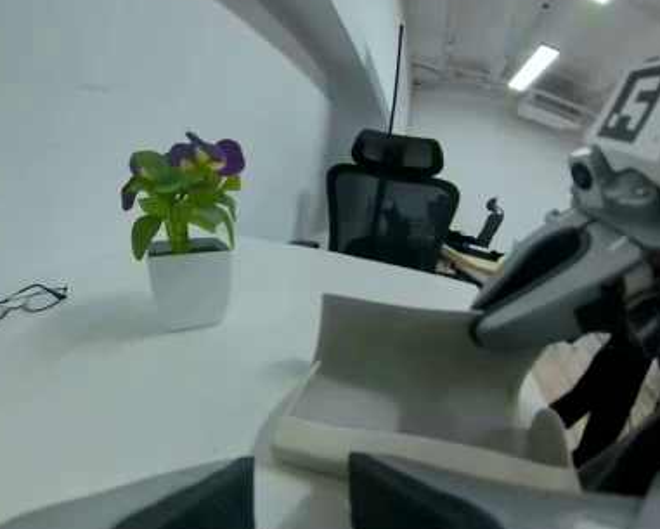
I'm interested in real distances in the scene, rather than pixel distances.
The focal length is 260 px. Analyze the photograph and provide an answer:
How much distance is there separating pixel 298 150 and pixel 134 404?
3.259ft

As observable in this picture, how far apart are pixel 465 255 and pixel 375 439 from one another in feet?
3.329

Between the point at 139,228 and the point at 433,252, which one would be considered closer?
the point at 139,228

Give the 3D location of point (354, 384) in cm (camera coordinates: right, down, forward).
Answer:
(1.8, 7.7, 15.8)

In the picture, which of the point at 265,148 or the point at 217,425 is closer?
the point at 217,425

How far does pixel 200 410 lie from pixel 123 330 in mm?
121

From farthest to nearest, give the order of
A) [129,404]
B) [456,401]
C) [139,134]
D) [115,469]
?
[139,134] > [456,401] > [129,404] > [115,469]

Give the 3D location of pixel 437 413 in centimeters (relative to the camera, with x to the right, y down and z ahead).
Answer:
(7.0, 8.9, 14.2)

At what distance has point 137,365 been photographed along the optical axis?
5.49 inches

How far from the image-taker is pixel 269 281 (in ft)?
1.060

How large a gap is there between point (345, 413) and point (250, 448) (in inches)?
2.29

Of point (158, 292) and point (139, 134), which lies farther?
point (139, 134)

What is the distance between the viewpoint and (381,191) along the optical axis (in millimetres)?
1012

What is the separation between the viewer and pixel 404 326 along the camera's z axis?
16.3 cm

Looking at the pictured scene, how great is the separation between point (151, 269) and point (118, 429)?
0.110 metres

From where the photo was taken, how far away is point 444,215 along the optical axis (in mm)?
976

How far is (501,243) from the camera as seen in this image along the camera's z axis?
11.891ft

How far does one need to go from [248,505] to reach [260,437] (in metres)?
0.039

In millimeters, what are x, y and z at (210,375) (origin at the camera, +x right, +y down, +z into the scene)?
(-77, 70, 145)

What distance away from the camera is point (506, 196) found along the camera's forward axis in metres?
3.570

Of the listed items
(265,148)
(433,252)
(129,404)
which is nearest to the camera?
(129,404)

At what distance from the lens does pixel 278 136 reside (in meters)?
0.808

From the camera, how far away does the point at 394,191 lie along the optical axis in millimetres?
1008
